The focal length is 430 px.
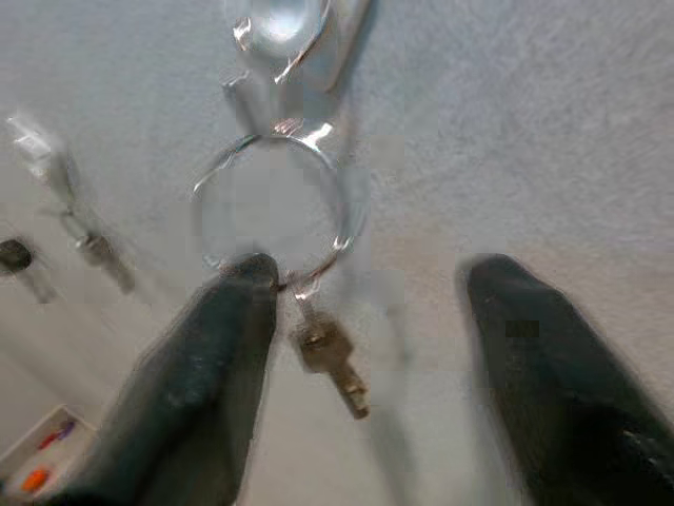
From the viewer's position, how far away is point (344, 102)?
13.0 cm

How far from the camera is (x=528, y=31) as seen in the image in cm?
9.4

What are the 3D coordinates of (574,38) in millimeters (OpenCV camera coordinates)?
(51, -44, 90)

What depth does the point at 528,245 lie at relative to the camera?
5.05 inches

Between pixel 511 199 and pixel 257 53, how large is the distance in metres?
0.086

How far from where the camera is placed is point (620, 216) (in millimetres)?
109

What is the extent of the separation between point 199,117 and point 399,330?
0.117 metres

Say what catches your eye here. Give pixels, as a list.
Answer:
- keys (328,365)

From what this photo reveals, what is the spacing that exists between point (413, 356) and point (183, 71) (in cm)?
14.3

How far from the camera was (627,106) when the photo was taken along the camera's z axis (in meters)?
0.094

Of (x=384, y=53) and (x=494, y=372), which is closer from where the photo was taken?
(x=494, y=372)

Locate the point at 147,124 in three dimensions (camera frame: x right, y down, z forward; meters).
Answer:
(-0.082, -0.053, 0.184)

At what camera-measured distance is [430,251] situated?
0.148 metres

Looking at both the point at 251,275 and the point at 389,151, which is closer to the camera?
the point at 251,275

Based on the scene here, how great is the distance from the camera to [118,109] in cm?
19.0

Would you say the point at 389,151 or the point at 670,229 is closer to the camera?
the point at 670,229

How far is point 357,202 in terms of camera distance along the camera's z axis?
0.494ft
